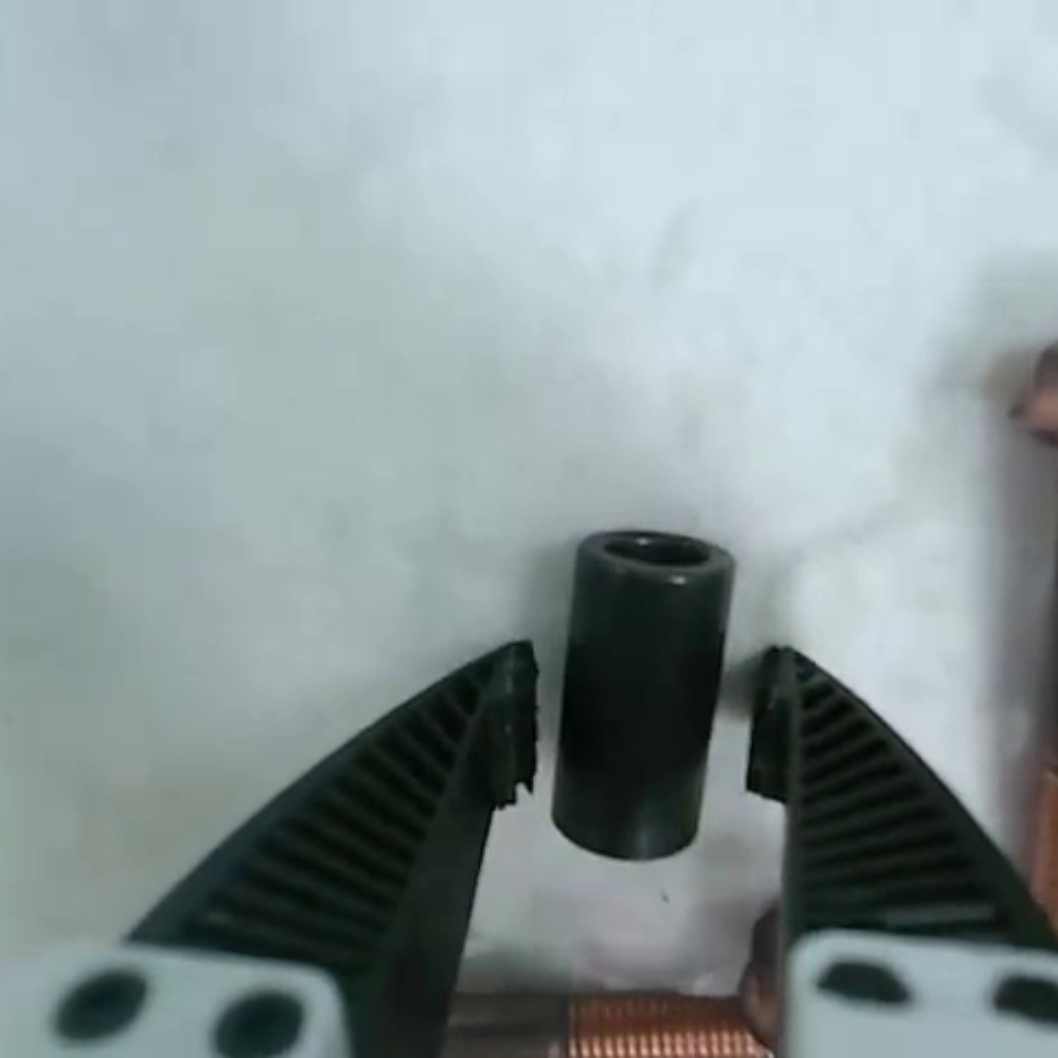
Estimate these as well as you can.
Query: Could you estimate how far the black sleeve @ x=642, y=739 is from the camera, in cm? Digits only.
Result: 12.4
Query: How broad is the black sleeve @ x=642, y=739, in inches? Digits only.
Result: 0.8
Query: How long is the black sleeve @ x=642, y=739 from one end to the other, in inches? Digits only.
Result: 1.7
